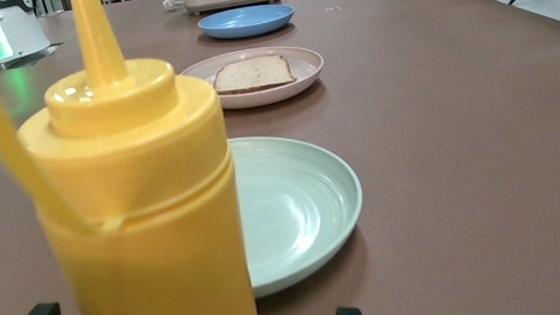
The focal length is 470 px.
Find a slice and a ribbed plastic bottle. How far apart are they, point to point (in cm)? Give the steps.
Slice: pixel (257, 74), depth ≈ 62.6 cm
Ribbed plastic bottle: pixel (128, 136), depth ≈ 11.8 cm
Offset across the image ≈ 11.0 cm
Depth offset = 62.6 - 11.8 = 50.8 cm
Straight-line distance = sqrt(offset across the image^2 + depth offset^2) = sqrt(11.0^2 + 50.8^2) = 52.0 cm
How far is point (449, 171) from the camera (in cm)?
37.9
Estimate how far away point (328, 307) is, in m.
0.27
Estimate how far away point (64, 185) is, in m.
0.12
